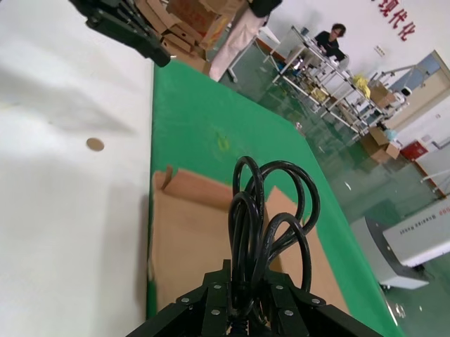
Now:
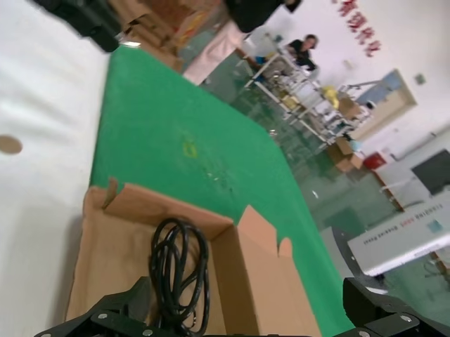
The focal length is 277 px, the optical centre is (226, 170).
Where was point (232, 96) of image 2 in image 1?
[260, 92]
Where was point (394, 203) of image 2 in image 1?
[437, 194]
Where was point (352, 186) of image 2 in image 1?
[389, 177]
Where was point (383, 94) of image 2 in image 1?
[420, 79]
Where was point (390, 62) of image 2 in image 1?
[427, 45]
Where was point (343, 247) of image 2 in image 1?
[378, 237]
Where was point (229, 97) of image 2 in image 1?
[257, 94]
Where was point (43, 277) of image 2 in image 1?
[129, 234]
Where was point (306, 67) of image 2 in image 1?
[334, 58]
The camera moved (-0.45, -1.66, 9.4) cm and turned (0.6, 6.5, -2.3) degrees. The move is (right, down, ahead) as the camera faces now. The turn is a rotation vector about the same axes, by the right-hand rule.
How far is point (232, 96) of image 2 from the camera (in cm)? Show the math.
Same point in image 1: (260, 92)
Lens distortion: small
Without the rotation = (260, 92) rotated by (-0.6, -6.5, 2.3) degrees = (231, 97)
Disparity in x = 231 − 232 = -1 px, too small to triangulate
Depth by eye ≈ 357.2 cm
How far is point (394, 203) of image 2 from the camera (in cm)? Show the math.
Same point in image 1: (437, 194)
Lens distortion: small
Without the rotation = (437, 194) rotated by (-0.6, -6.5, 2.3) degrees = (390, 202)
Disparity in x = 390 − 394 = -4 px, too small to triangulate
Depth by eye ≈ 610.2 cm
